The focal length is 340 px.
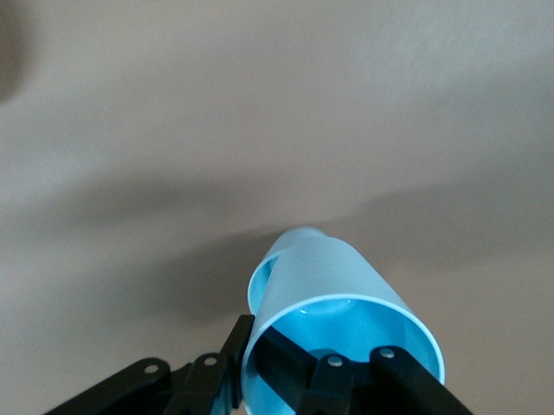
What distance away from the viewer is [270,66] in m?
0.273

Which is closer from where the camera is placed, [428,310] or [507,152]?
[507,152]

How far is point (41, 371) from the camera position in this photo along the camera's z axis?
37.2cm

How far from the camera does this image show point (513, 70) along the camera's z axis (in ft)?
0.860

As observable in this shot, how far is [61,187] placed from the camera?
12.33 inches

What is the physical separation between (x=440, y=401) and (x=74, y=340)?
0.386 m

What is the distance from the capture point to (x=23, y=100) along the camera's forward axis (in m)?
0.295

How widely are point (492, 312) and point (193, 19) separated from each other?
37.3 cm

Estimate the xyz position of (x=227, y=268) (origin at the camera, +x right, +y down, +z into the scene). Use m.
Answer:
(-0.050, 0.057, 0.320)

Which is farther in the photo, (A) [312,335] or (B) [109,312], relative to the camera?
(B) [109,312]

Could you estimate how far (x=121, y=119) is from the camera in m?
0.293

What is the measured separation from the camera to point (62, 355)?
1.193 feet

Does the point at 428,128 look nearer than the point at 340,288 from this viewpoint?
No

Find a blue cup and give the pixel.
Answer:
(342, 298)

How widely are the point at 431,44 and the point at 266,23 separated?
132mm

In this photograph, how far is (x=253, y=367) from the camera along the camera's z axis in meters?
0.133

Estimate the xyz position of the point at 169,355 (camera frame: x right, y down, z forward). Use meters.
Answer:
(-0.115, 0.155, 0.350)

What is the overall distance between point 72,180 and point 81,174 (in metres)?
0.012
